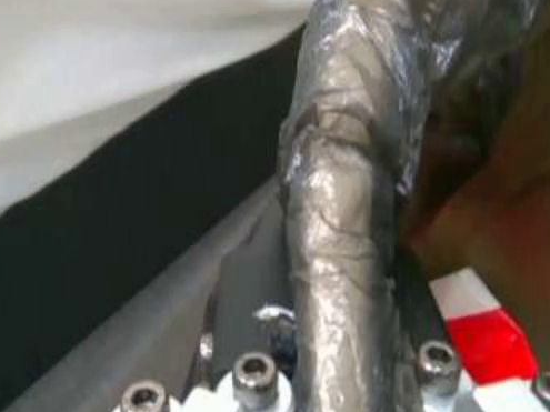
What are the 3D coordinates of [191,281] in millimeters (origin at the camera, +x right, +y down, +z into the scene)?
(-65, 45, 426)

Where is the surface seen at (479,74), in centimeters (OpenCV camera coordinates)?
(5.8, -2.8, 16.2)

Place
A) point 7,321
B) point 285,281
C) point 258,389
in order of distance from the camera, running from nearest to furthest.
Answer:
point 258,389, point 285,281, point 7,321

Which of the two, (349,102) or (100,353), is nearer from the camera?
(349,102)

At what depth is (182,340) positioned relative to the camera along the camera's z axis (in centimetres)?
42.3

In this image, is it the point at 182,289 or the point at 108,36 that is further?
the point at 182,289

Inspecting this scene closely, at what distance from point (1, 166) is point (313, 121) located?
16.4 cm

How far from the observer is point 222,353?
0.11m

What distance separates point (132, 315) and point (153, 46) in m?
0.17

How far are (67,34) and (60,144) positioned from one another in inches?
1.63

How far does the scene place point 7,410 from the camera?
1.081ft

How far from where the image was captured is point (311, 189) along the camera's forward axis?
111mm

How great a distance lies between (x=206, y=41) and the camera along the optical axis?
0.31m

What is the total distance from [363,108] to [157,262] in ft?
1.04

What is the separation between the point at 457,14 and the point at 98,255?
291 millimetres

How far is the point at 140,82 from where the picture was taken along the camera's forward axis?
0.912 ft

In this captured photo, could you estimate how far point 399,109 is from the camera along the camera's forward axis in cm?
12.1

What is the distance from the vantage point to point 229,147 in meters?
0.44

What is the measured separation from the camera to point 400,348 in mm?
106

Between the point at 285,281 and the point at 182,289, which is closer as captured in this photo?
the point at 285,281

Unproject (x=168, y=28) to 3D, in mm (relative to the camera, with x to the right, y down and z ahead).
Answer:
(-55, -68, 282)

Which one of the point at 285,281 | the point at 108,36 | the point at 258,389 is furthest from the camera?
the point at 108,36

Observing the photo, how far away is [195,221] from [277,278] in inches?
12.60
